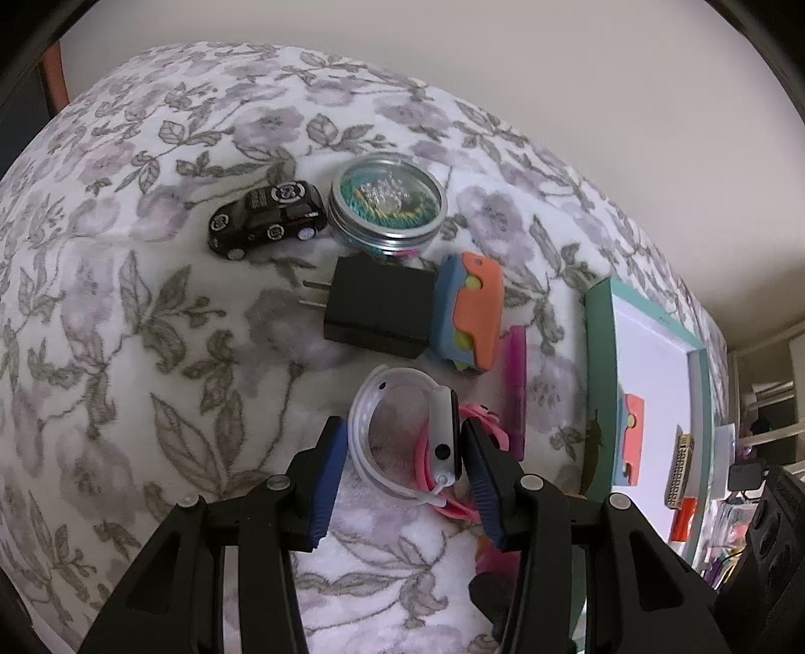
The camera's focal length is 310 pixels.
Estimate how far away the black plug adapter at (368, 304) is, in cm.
15.3
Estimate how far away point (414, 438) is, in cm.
15.7
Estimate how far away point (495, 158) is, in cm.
24.7
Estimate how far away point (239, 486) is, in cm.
12.5
